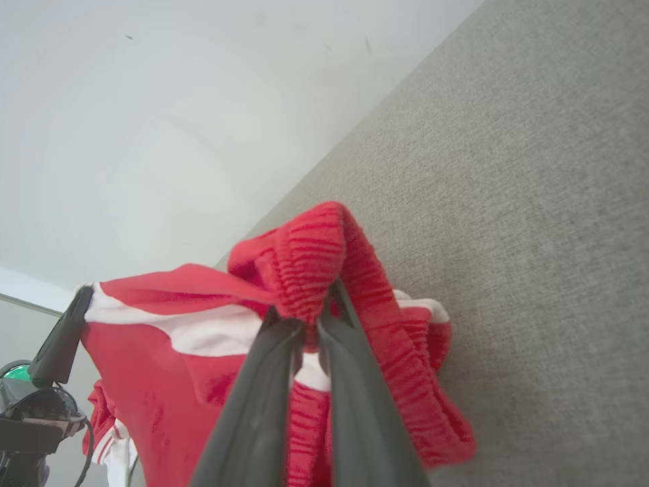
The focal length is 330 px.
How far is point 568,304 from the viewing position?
0.11m

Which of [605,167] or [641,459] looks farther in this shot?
[605,167]

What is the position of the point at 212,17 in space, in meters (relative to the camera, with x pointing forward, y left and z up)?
(0.430, 0.140, 0.283)

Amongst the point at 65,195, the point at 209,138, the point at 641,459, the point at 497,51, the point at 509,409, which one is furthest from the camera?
the point at 65,195

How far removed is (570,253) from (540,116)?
0.08m

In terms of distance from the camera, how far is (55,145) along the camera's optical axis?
608 mm

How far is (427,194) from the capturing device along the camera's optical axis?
20.2 centimetres

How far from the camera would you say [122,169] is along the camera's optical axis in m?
0.63

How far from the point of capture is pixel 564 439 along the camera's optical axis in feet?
0.30

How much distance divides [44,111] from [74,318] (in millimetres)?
472

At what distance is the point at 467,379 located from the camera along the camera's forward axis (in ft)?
0.41

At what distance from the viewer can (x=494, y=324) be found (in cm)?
12.5

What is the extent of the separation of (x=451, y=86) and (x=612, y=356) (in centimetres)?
21.6

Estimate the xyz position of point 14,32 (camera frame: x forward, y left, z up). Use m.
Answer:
(0.466, 0.440, 0.300)

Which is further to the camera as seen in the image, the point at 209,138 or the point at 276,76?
the point at 209,138

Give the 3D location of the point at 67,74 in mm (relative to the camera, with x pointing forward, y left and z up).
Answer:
(508, 390, 257)

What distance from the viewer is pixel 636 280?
96 millimetres

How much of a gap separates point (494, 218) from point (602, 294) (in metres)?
0.06

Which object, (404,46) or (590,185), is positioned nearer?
(590,185)

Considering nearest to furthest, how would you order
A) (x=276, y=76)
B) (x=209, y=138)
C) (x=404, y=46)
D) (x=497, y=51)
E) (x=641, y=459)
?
(x=641, y=459), (x=497, y=51), (x=404, y=46), (x=276, y=76), (x=209, y=138)

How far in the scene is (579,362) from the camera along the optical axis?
9.8 cm

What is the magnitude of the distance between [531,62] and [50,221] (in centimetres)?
97.1

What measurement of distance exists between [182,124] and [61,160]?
29.4 cm
